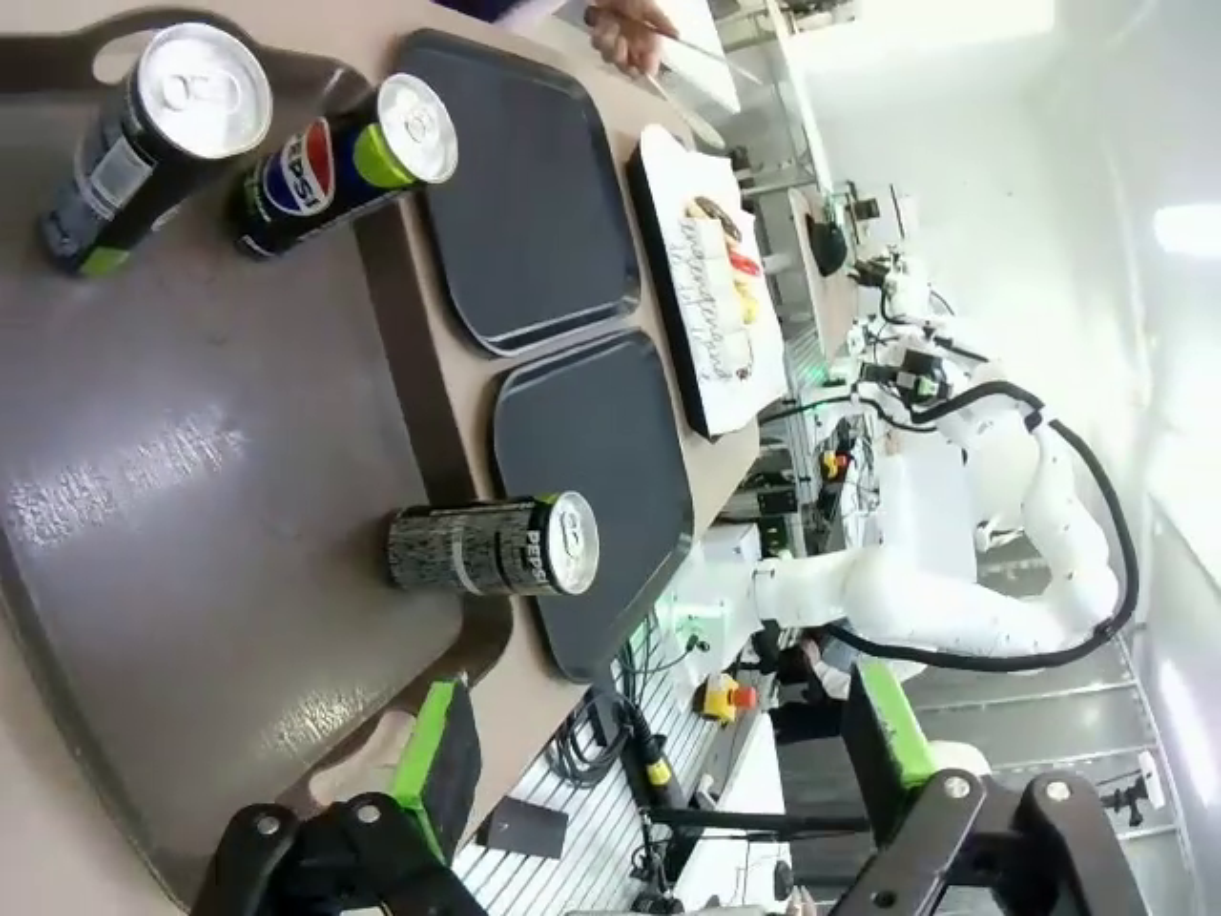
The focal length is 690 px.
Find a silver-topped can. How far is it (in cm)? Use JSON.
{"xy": [531, 544], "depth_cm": 33.0}
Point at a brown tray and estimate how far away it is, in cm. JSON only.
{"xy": [210, 457], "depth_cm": 29.0}
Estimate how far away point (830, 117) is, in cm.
408.4
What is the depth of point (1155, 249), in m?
3.214
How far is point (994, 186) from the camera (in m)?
3.813
